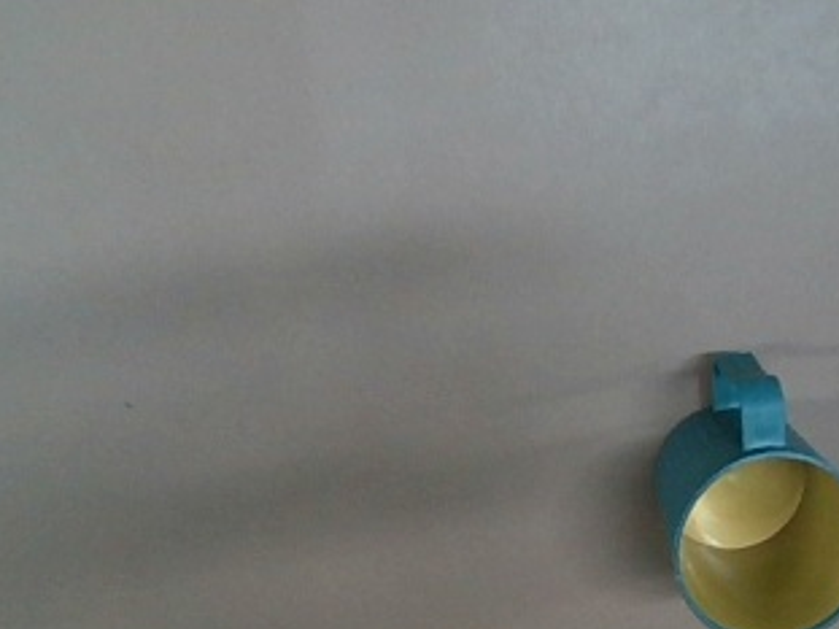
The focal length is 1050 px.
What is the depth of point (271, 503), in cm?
51.0
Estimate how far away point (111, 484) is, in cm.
50.7
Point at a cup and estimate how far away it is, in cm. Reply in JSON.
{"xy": [767, 527], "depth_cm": 51.1}
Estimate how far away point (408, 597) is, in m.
0.52
